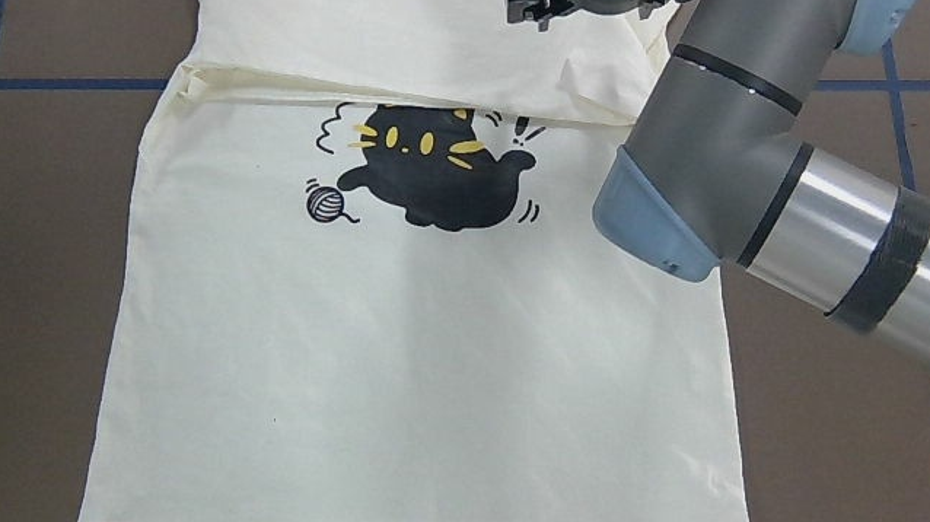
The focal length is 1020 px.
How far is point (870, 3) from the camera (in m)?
0.510
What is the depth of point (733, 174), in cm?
52.3
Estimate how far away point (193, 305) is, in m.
0.825
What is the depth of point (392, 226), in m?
0.849
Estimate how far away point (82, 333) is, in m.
0.819
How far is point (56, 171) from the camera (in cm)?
86.4
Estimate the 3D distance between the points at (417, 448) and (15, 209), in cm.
39.4
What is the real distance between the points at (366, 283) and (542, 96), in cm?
22.2
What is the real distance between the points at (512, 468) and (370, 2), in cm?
42.9
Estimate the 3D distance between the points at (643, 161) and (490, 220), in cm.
32.5
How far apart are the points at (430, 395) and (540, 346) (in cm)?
9.6
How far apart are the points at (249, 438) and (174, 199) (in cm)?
21.2
